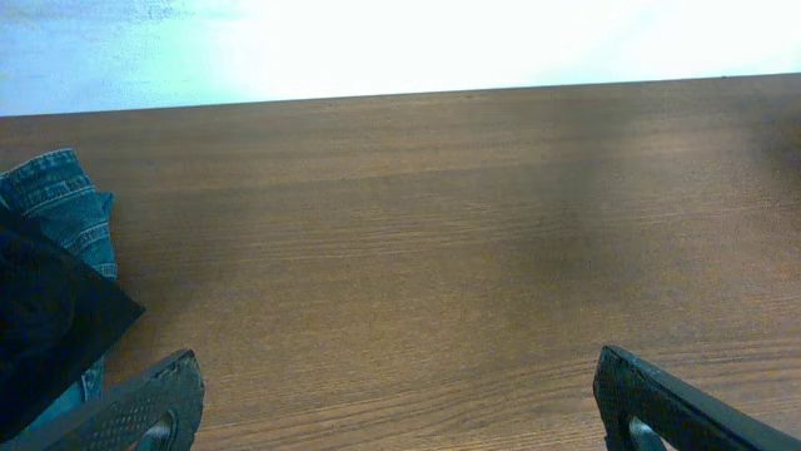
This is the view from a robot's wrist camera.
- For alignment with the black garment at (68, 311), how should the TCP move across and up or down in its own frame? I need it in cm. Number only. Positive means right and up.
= [-21.8, -9.4]
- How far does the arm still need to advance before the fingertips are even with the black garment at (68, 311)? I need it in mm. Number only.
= 141
